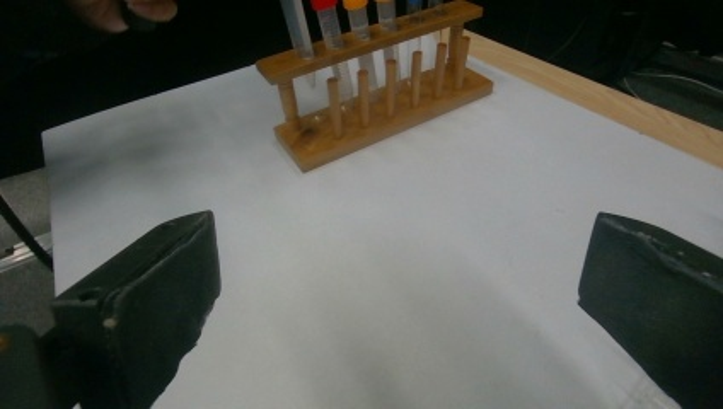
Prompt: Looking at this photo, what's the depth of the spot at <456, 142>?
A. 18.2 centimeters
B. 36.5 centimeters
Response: B. 36.5 centimeters

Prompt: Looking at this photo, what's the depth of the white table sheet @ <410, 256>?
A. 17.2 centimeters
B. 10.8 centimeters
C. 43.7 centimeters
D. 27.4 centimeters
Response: D. 27.4 centimeters

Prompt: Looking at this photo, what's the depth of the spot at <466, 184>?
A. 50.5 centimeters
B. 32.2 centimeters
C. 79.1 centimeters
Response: B. 32.2 centimeters

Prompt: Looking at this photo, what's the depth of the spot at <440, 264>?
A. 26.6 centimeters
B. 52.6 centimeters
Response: A. 26.6 centimeters

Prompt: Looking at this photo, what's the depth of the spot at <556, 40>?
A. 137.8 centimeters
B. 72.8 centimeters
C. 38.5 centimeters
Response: A. 137.8 centimeters

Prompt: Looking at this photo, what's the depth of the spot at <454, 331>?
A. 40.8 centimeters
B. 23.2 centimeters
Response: B. 23.2 centimeters

